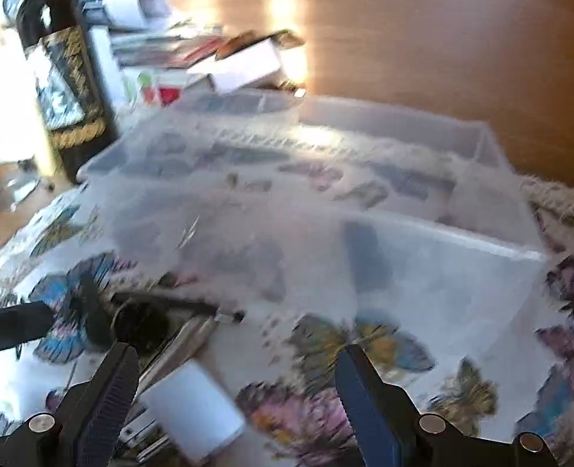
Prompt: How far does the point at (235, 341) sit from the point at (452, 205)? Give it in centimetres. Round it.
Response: around 22 centimetres

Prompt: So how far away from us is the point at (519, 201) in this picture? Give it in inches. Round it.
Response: around 7 inches

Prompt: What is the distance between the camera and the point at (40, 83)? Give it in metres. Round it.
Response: around 0.26 metres

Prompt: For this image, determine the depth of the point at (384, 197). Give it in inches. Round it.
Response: around 12 inches

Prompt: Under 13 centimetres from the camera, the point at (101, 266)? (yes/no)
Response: no

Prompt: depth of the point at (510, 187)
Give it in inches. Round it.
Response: around 7 inches

